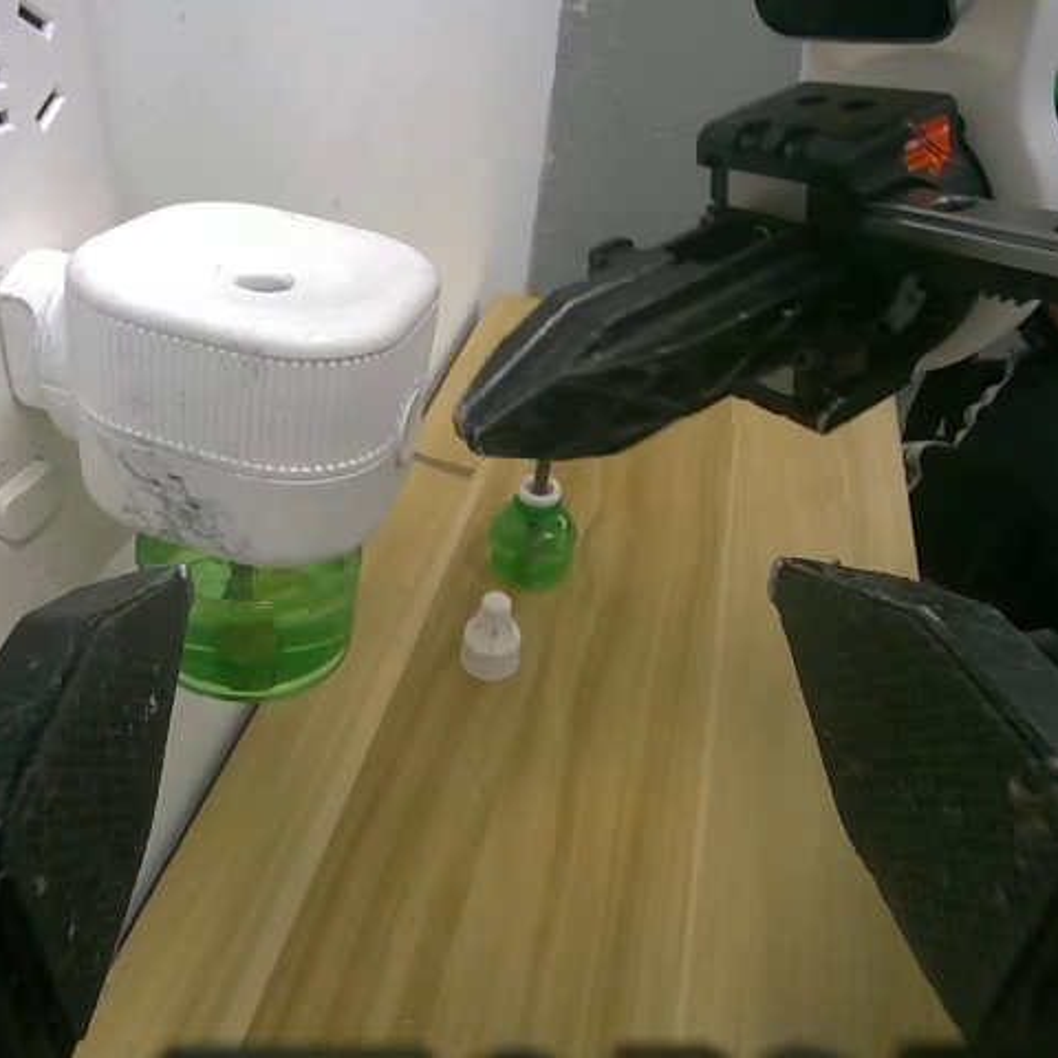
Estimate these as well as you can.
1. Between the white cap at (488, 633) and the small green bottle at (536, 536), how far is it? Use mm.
63 mm
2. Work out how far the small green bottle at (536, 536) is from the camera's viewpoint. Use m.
0.420 m
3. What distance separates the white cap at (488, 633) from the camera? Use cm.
38.1 cm
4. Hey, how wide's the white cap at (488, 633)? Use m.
0.025 m
